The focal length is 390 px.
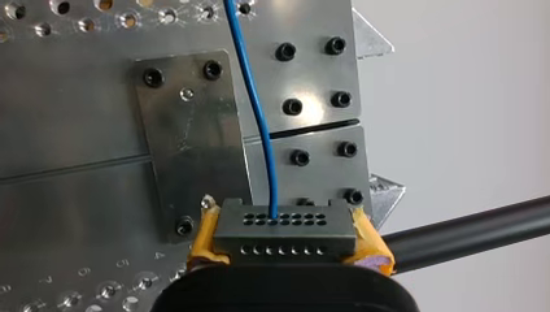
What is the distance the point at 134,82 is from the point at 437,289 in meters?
0.256

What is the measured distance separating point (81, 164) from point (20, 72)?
0.052m

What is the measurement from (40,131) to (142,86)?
2.16 inches

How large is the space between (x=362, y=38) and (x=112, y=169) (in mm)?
165

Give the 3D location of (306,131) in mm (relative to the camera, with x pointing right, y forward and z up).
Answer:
(18, 229, 21)

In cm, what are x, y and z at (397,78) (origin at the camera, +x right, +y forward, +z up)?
(8.3, 26.8, 6.0)

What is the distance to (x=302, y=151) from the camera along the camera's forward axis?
227mm

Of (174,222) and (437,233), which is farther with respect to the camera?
(437,233)

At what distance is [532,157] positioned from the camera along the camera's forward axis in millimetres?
309

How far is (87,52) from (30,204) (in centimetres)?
8.3

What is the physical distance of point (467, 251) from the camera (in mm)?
296

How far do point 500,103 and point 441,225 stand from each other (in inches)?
3.97

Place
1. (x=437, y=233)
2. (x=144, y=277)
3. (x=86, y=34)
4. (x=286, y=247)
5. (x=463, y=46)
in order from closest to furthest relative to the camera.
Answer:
(x=286, y=247)
(x=86, y=34)
(x=144, y=277)
(x=463, y=46)
(x=437, y=233)

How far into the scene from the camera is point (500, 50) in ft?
0.931

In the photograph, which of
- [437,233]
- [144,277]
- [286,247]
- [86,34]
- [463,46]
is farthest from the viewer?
[437,233]

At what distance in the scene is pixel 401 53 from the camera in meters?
0.264

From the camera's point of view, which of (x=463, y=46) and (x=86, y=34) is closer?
(x=86, y=34)

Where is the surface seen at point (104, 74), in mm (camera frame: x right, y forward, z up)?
(-87, 199, 47)

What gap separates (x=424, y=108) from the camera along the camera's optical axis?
27.9 cm

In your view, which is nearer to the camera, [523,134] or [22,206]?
[22,206]

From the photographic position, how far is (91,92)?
199 mm

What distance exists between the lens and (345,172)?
237mm

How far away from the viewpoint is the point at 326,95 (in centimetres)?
22.7
